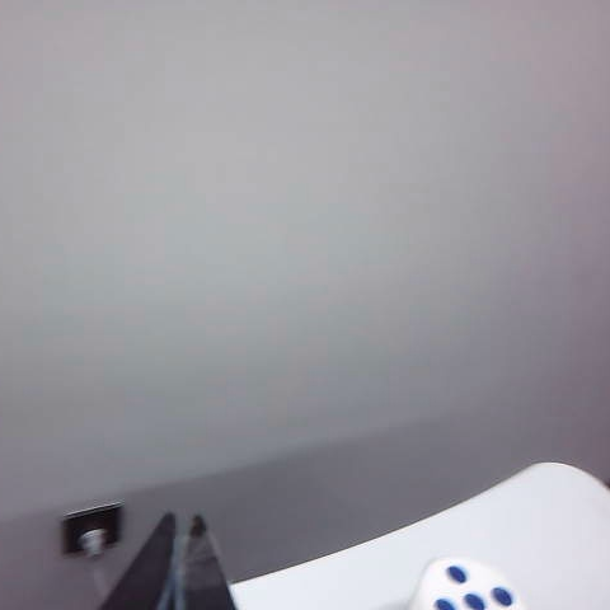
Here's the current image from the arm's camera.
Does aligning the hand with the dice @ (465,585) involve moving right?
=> Yes.
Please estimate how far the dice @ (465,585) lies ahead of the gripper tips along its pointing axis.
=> 0.219 m.
